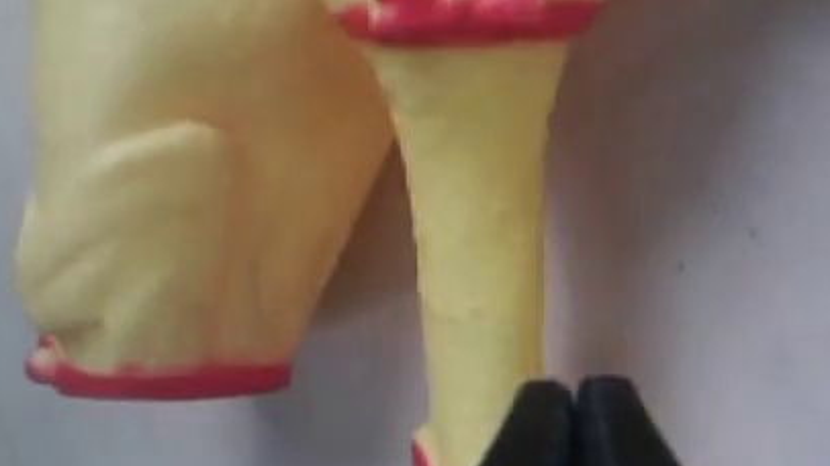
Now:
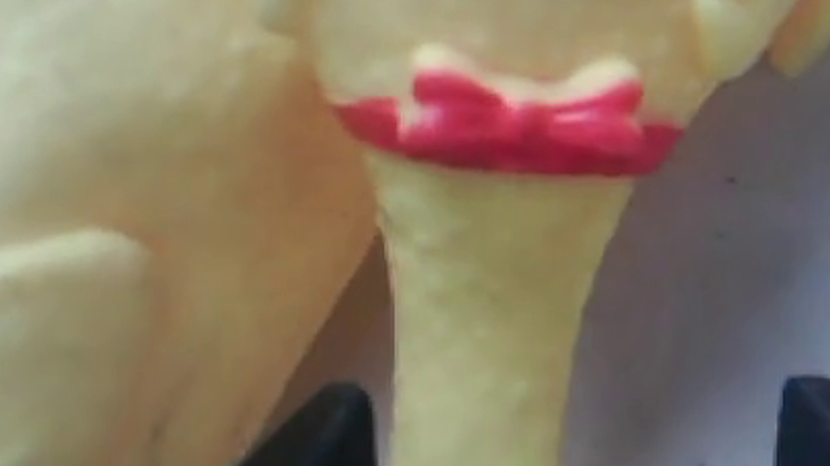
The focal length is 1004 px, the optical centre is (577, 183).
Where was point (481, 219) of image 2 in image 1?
[442, 84]
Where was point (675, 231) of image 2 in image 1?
[635, 86]
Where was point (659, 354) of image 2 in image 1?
[631, 184]
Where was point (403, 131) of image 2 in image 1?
[373, 24]
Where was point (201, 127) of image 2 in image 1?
[248, 43]
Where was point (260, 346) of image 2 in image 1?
[320, 201]
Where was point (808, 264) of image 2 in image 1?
[740, 99]
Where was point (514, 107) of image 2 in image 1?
out of view
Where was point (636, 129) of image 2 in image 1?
[541, 4]
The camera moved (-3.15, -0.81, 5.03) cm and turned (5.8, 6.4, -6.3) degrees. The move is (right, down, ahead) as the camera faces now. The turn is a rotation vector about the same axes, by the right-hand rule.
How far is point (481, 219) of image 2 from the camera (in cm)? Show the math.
Same point in image 1: (442, 84)
Lens distortion: small
Without the rotation = (442, 84) rotated by (-5.8, -6.4, 6.3) degrees = (333, 164)
Parallax in x = 333 - 481 = -148 px
Pixels from centre = 333 - 577 = -244 px
Depth = (focal length * move right - pixels from centre * move ahead) / parallax = (1004 * (-3.15) - (-244) * 5.03) / (-148) = (-3162.6 - (-1227.32)) / (-148) = -1935.28 / (-148) = 13.1 cm
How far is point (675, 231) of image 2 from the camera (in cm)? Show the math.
Same point in image 1: (635, 86)
Lens distortion: small
Without the rotation = (635, 86) rotated by (-5.8, -6.4, 6.3) degrees = (528, 189)
Parallax in x = 528 - 675 = -147 px
Pixels from centre = 528 - 577 = -49 px
Depth = (focal length * move right - pixels from centre * move ahead) / parallax = (1004 * (-3.15) - (-49) * 5.03) / (-147) = (-3162.6 - (-246.47)) / (-147) = -2916.13 / (-147) = 19.8 cm
